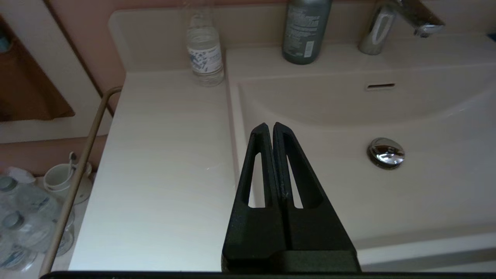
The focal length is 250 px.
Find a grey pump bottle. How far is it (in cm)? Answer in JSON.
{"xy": [307, 12], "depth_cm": 41.7}
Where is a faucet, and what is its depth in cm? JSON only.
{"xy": [422, 19], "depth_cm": 37.9}
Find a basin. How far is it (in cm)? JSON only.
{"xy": [410, 95], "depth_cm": 54.5}
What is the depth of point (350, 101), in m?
0.535
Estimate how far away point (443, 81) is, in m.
0.527
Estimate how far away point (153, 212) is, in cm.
35.2
